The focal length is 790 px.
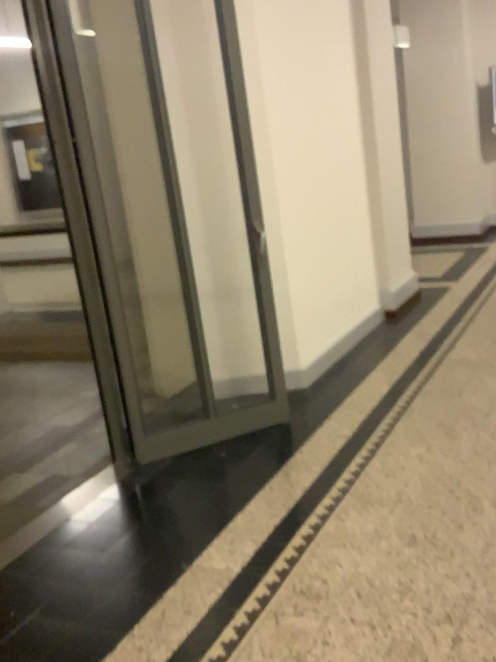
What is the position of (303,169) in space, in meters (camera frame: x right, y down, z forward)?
(0.34, -0.98, 4.78)

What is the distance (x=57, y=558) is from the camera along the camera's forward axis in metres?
3.07

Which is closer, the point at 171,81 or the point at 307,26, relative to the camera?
the point at 171,81

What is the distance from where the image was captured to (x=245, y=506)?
10.7 feet

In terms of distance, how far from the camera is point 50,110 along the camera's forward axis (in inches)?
139

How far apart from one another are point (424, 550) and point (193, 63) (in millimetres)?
2823

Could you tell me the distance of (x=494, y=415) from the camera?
384 cm

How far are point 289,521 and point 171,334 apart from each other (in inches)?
70.4

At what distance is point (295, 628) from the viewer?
8.02ft

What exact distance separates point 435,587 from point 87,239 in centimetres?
220

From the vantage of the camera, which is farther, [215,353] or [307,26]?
[307,26]

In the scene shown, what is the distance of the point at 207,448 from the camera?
3.94 m

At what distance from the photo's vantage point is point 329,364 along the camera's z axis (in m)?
4.90

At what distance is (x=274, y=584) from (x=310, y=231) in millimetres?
2646

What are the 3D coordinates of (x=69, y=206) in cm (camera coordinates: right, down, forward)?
(-82, -57, 365)

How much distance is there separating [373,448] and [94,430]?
1.69 m

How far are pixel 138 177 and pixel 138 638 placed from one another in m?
2.70

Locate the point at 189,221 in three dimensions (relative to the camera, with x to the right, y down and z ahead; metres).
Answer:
(-0.33, -0.63, 4.51)

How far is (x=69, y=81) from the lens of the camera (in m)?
3.49

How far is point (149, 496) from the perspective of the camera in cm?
351
